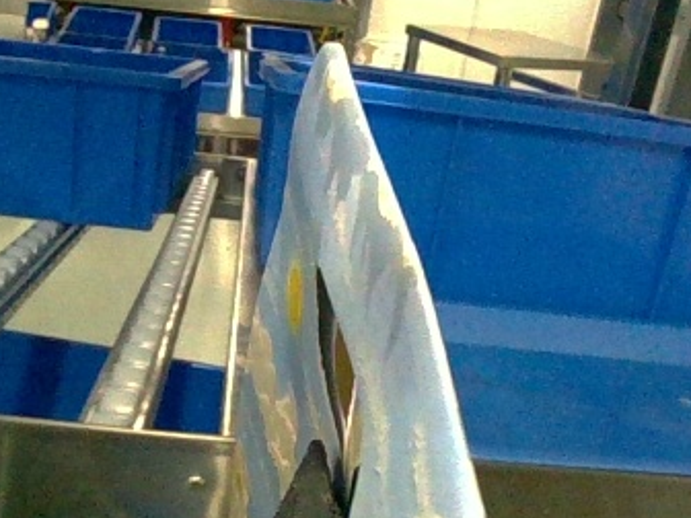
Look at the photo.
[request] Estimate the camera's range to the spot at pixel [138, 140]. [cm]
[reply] 81.0
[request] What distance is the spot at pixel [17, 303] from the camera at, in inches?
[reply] 27.8
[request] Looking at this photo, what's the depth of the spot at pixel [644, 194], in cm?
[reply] 60.5
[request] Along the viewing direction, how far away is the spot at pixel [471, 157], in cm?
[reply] 57.8
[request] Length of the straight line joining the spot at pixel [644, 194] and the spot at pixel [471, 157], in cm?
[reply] 13.0
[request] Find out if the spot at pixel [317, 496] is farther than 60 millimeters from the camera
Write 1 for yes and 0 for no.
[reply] 1
